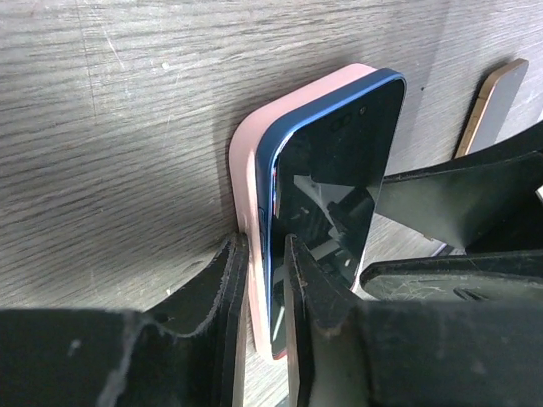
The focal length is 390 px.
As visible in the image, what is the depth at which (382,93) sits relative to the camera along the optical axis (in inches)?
5.32

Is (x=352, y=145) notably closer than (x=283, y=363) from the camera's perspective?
Yes

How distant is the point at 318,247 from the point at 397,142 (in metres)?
0.095

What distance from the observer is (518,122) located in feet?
1.483

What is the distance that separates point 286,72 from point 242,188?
0.041 metres

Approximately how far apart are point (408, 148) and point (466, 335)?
22.1 cm

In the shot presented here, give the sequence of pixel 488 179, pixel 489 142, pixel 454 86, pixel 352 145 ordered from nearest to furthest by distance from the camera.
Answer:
pixel 352 145
pixel 488 179
pixel 454 86
pixel 489 142

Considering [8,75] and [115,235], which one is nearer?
[8,75]

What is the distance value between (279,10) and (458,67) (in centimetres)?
16.8

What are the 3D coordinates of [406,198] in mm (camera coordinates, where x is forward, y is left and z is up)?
(201, -69, 3)

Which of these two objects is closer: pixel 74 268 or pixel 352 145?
pixel 74 268

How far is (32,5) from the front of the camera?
0.071m

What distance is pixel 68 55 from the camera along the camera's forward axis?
0.080 meters

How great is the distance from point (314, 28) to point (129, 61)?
0.218 feet

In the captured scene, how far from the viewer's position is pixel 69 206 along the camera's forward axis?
9.6 centimetres

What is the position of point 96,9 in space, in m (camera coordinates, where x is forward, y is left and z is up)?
(0.079, 0.036, 0.040)

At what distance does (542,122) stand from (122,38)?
0.192 m

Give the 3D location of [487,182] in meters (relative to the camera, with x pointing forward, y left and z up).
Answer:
(0.189, -0.105, 0.010)

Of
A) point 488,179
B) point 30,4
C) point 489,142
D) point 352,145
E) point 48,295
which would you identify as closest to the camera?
point 30,4

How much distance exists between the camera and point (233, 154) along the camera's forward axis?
12.3 centimetres

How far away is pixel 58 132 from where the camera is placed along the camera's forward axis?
0.086 meters

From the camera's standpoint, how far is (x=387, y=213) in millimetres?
209

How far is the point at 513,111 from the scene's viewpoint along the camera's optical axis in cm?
40.2
